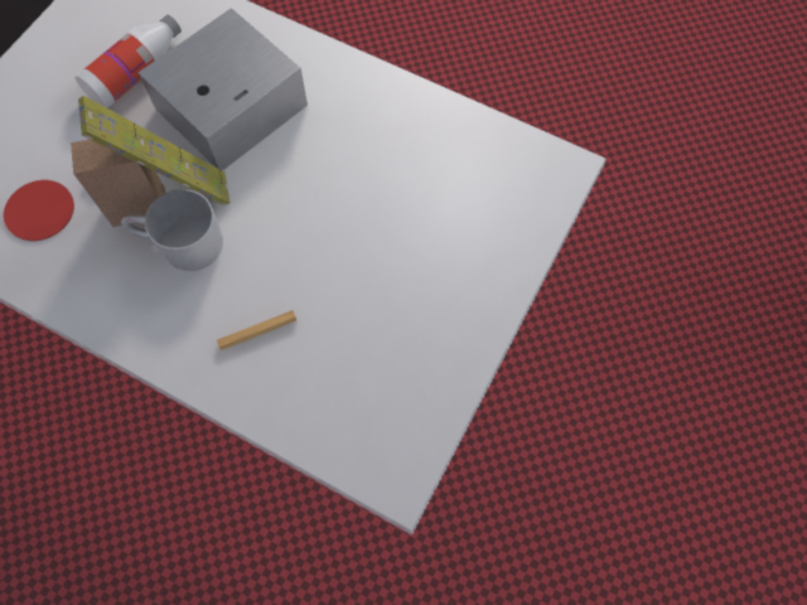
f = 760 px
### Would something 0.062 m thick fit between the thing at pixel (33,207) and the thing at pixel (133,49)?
Yes.

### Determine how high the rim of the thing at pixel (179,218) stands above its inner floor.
0.061 m.

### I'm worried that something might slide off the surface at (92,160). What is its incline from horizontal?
0°.

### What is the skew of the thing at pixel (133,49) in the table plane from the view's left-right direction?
51°.

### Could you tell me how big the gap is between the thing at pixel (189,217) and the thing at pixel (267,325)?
0.105 m.

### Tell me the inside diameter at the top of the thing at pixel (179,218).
0.081 m.

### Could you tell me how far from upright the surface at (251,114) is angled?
1°.

